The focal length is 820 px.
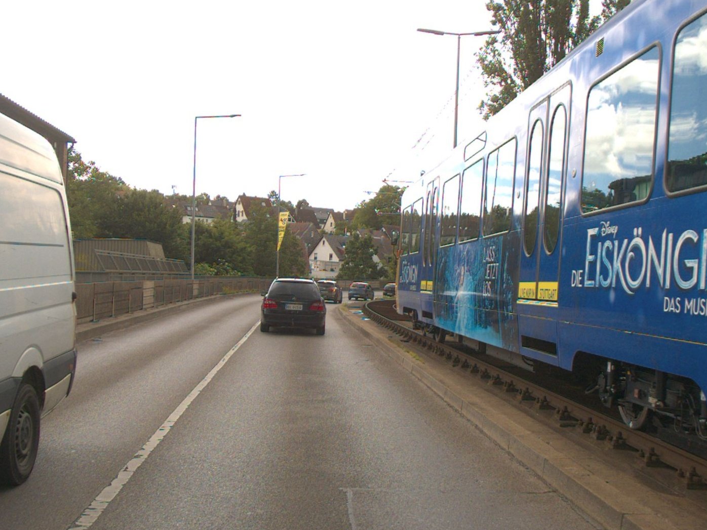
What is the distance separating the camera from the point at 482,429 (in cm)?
846

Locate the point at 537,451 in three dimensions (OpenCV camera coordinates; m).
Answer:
(1.53, 1.48, 6.86)

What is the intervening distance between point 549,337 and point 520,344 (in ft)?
3.49

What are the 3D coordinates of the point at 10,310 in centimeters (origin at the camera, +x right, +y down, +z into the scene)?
(-226, 29, 531)

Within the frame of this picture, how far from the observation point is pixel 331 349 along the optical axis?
1806 centimetres

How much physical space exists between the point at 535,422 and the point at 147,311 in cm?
1991

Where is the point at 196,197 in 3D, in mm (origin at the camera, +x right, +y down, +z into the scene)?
(-9504, -3885, 49273)

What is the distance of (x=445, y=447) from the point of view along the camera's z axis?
750cm

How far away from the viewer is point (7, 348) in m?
5.22

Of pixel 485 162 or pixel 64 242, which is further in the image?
pixel 485 162

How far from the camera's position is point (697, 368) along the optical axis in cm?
531

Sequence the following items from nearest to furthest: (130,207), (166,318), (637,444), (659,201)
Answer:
1. (659,201)
2. (637,444)
3. (166,318)
4. (130,207)

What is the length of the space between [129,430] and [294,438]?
5.44 feet

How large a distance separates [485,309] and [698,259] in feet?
19.5

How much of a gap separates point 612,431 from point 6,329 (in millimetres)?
5414

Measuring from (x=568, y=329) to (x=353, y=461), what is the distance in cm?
242

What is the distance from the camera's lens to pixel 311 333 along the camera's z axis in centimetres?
2325

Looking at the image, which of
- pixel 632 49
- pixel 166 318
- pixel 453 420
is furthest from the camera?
pixel 166 318

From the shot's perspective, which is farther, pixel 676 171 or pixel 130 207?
pixel 130 207

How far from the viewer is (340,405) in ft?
32.5

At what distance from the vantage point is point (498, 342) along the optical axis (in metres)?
10.4

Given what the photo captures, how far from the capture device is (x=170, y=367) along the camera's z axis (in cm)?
1310

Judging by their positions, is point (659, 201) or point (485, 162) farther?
point (485, 162)
